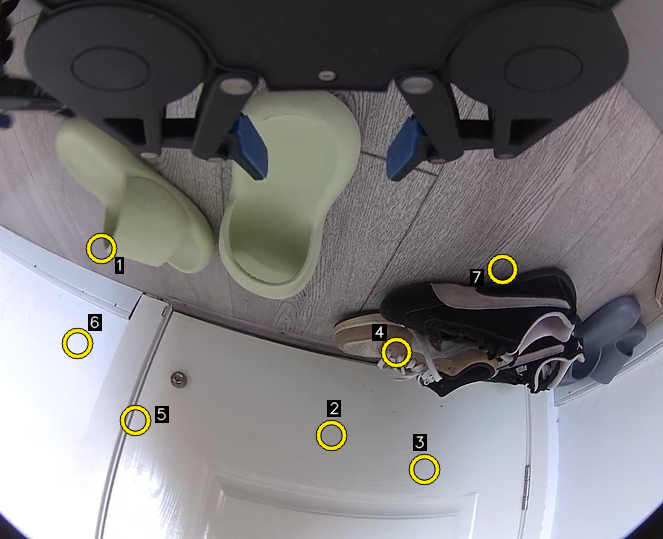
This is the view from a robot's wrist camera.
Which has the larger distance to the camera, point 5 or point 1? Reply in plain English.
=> Looking at point 5 and point 1, the one further back is point 1.
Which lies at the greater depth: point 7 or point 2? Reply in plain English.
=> Out of point 7 and point 2, the one further from the camera is point 2.
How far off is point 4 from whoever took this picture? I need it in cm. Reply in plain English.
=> As far as I can tell, point 4 is 38.7 cm from the camera.
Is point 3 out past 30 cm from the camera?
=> yes
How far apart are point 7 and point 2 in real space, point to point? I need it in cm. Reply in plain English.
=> A straight line from point 7 to point 2 would be 37.3 cm long.
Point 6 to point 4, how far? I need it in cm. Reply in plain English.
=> The distance from point 6 to point 4 is 58.4 cm.
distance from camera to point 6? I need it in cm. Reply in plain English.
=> Point 6 appears at a camera distance of 44.1 cm.
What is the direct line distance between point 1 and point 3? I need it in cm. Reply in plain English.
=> The distance separating point 1 and point 3 is roughly 70.1 cm.
